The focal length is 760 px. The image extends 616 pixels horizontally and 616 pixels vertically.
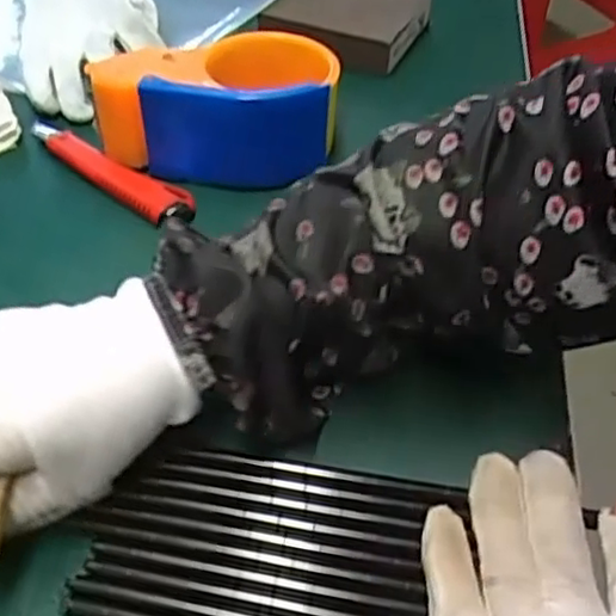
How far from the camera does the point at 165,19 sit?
592 millimetres

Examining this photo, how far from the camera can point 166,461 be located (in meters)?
0.316

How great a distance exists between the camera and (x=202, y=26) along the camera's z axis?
1.931 ft

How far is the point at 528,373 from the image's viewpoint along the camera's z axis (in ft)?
1.118

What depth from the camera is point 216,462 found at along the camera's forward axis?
31.6 cm

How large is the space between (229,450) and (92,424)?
0.070 meters

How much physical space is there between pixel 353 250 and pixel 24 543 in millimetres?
175

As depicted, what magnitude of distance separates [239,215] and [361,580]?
0.220 meters

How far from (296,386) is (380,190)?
82 mm

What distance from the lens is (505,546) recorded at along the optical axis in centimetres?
28.4

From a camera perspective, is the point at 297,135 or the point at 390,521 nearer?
the point at 390,521

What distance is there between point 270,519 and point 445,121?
169 mm

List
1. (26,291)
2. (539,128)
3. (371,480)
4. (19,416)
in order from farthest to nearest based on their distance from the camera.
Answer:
(26,291)
(371,480)
(539,128)
(19,416)

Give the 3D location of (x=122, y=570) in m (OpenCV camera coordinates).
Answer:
(-0.072, 0.101, 0.287)

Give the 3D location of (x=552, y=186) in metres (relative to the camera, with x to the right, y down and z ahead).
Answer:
(0.084, -0.042, 0.278)

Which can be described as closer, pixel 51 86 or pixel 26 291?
pixel 26 291

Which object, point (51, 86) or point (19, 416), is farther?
point (51, 86)

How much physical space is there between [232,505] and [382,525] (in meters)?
0.059

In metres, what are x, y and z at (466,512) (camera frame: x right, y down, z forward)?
(0.060, 0.079, 0.305)

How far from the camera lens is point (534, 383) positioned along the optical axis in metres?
0.340

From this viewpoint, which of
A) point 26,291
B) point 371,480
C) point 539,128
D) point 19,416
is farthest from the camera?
point 26,291

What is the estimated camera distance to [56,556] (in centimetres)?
29.2

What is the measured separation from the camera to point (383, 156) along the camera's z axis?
0.975 ft
